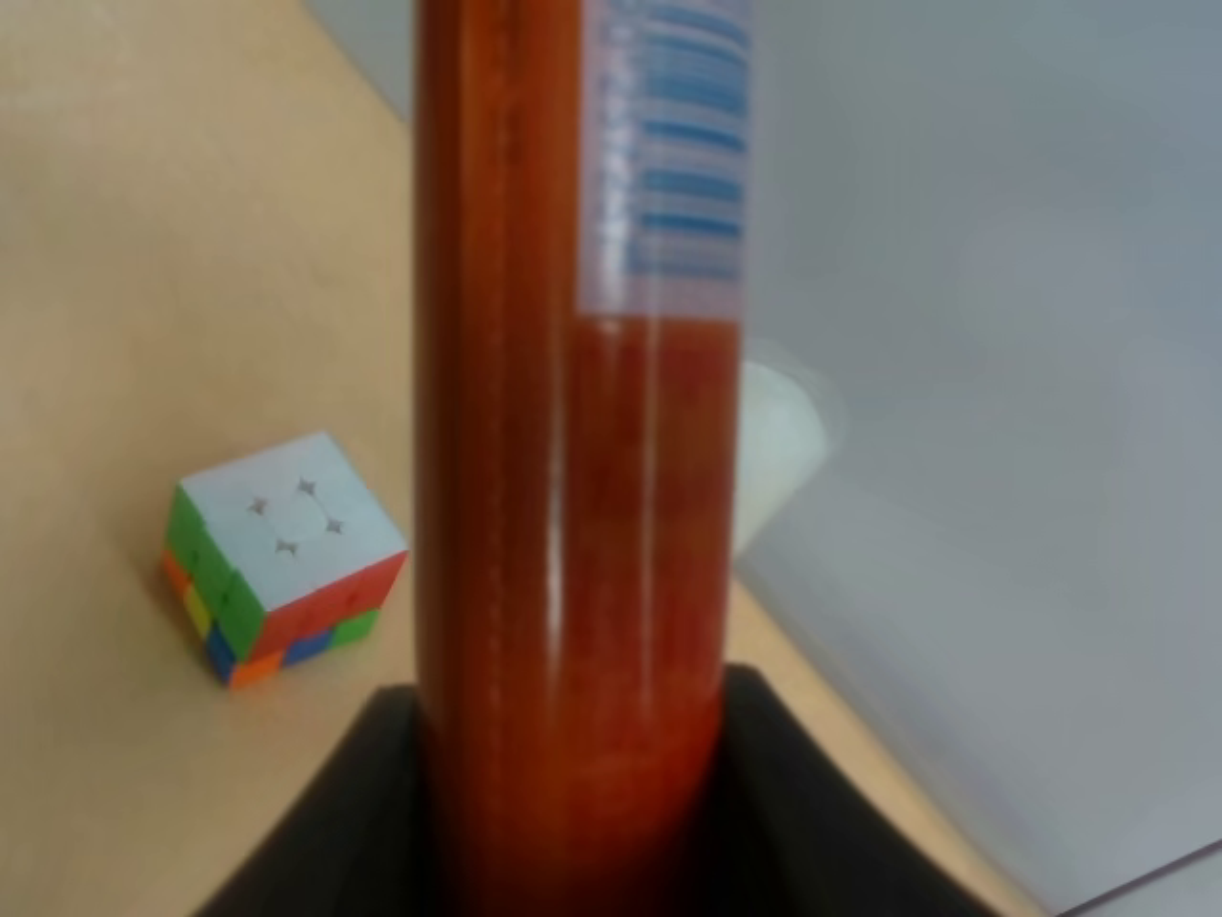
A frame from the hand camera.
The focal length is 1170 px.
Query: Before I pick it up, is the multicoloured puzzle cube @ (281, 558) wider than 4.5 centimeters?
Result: yes
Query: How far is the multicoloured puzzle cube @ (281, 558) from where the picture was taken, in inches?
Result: about 14.8 inches
